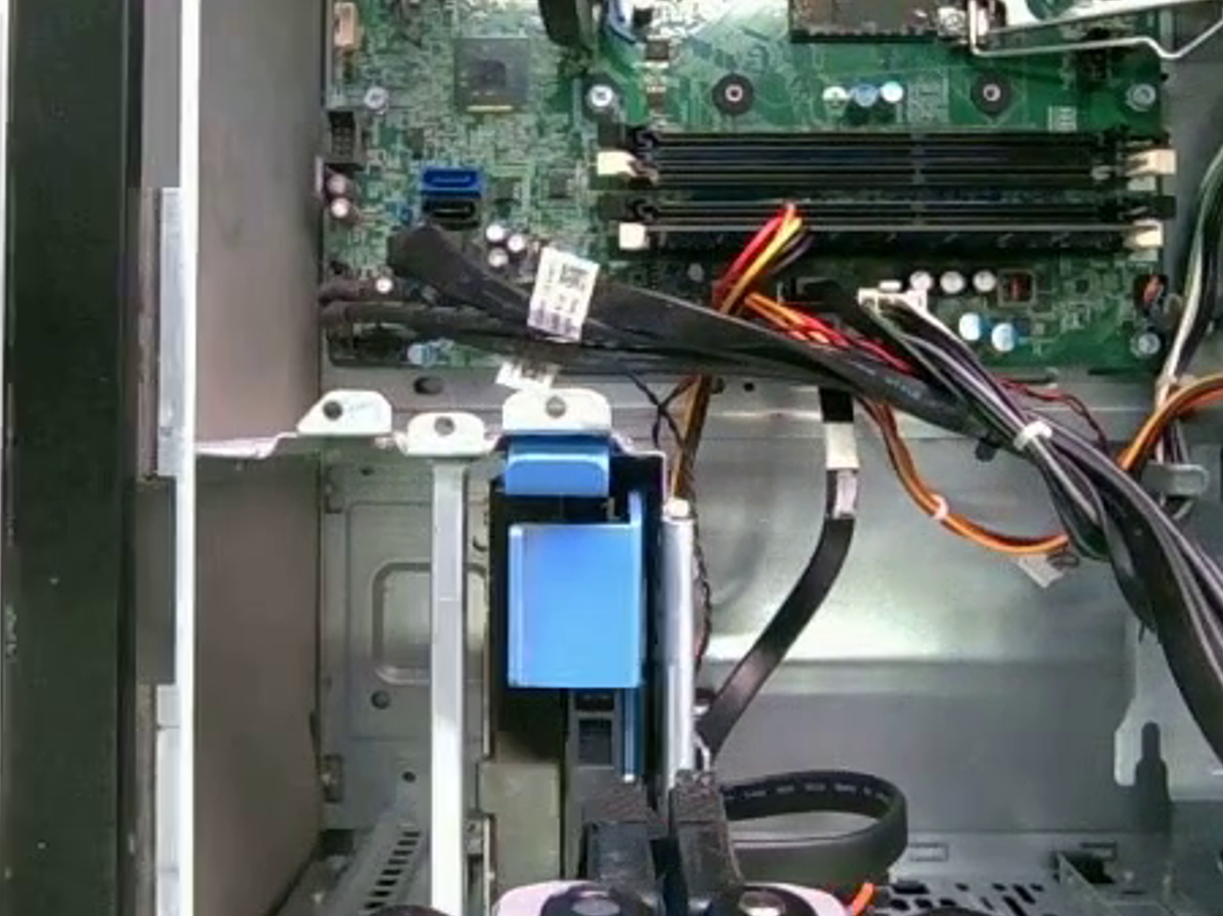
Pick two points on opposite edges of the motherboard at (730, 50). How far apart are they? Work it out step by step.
True size ≈ 23.8 cm
Edges: (332, 50), (1153, 50)
Size in pixels = 1153 - 332 = 821 px
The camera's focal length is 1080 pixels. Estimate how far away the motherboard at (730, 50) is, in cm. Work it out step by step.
Distance = focal length * true size / size in pixels = 1080 * 23.8 / 821 = 31.3 cm
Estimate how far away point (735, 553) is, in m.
0.328
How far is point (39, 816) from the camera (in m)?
0.158
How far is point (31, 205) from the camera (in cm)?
16.0
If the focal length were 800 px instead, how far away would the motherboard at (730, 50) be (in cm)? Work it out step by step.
Distance = focal length * true size / size in pixels = 800 * 23.8 / 821 = 23.2 cm
